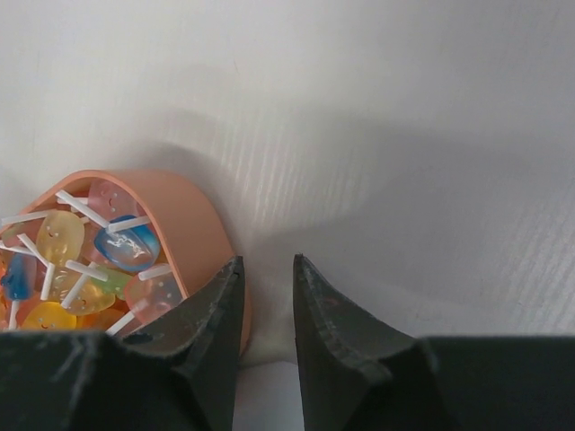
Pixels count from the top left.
What depth does the camera see point (168, 257) at, in inches?
=> 5.3 inches
camera to point (439, 165) distance pls
In inches, please.
=> 5.2 inches
camera to point (491, 211) distance pls
In inches, please.
=> 5.0 inches
What's the spatial distance between point (363, 74) and point (439, 165), in inches?
=> 1.6 inches
How far do you reckon point (491, 211) is from point (168, 257), in inches?
=> 4.3 inches
i need the depth for point (300, 274)
In inches, please.
=> 4.8 inches
